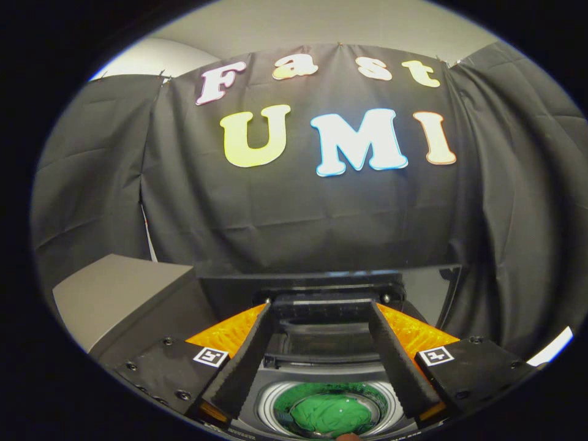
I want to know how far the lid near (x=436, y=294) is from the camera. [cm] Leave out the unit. 18.5
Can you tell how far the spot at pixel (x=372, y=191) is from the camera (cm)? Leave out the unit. 71.6
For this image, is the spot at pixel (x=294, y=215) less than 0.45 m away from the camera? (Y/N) N
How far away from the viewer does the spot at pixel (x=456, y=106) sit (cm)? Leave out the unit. 58.0
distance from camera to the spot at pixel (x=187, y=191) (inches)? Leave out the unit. 33.5
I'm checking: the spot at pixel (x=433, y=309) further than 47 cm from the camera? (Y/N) N
